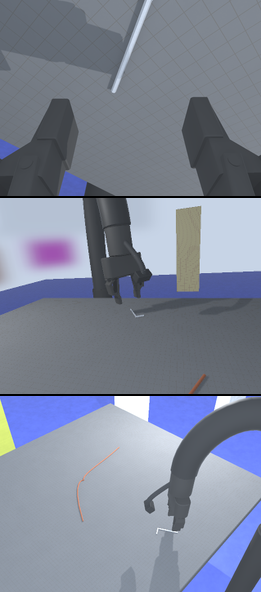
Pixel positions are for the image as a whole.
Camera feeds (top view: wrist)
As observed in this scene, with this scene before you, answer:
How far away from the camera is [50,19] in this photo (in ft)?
0.366

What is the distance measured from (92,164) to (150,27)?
160 millimetres

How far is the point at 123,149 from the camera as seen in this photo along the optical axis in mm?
193

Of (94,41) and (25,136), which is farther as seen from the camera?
(25,136)

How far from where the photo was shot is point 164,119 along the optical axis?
16.2 centimetres

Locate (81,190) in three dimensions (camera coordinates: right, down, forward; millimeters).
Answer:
(-425, 799, 1722)

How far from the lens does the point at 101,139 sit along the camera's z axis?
0.603 ft

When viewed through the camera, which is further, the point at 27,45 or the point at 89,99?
the point at 89,99

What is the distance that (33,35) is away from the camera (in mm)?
119

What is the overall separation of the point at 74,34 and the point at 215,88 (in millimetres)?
99

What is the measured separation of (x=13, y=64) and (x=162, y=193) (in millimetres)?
223

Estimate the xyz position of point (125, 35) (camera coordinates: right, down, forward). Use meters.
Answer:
(-0.003, -0.036, 0.116)

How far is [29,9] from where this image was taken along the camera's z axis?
0.109m

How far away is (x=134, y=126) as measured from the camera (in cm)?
16.9

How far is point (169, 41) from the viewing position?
0.383 ft

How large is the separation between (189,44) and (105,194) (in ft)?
1.023

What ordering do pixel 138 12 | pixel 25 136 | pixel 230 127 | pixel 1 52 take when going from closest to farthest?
1. pixel 138 12
2. pixel 1 52
3. pixel 230 127
4. pixel 25 136
